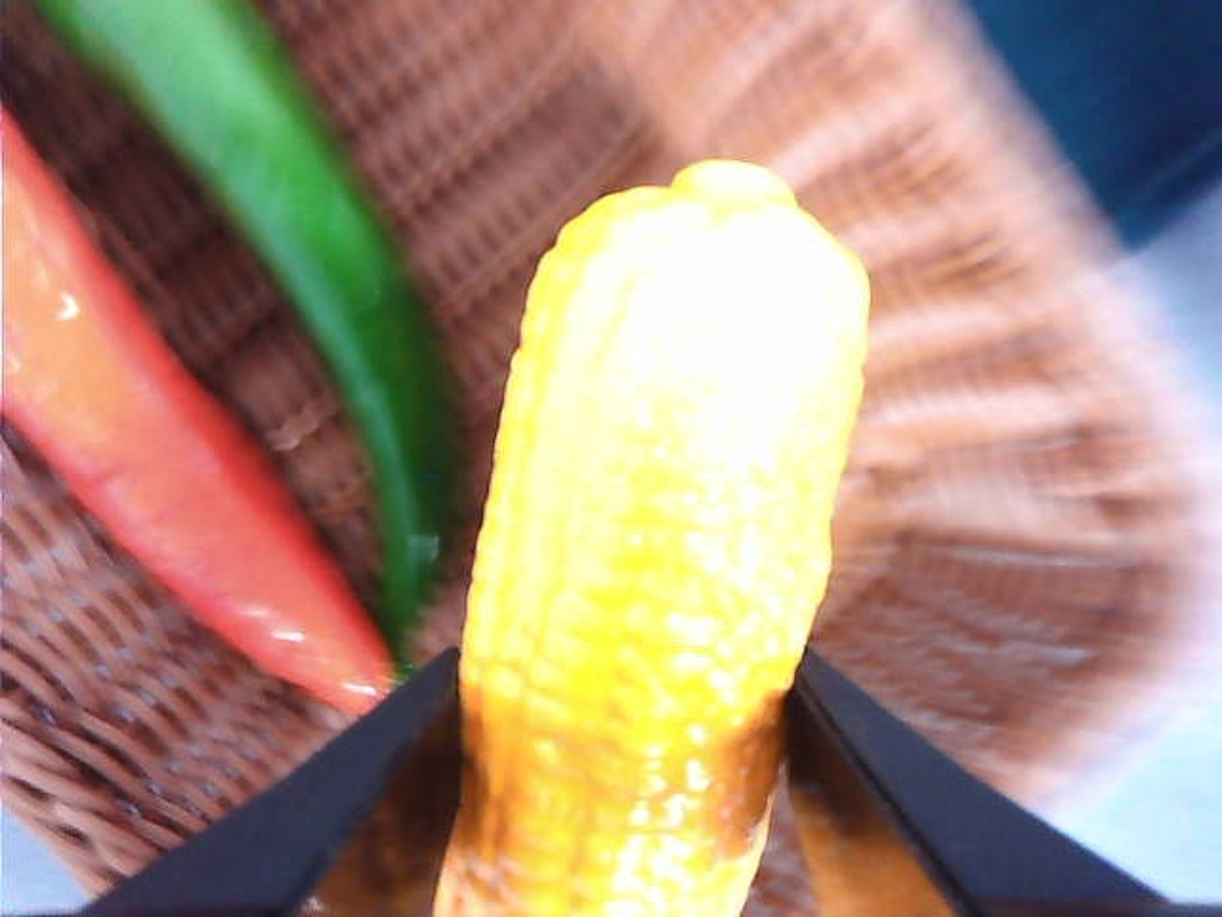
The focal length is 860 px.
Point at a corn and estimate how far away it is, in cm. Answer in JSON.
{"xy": [657, 572], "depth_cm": 9.3}
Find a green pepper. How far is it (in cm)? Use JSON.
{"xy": [323, 287], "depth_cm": 16.6}
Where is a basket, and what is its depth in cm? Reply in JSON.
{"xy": [955, 478], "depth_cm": 19.0}
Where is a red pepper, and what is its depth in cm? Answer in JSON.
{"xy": [153, 459], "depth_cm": 16.5}
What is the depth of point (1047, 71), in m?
0.21
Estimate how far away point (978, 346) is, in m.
0.17
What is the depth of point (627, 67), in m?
0.18
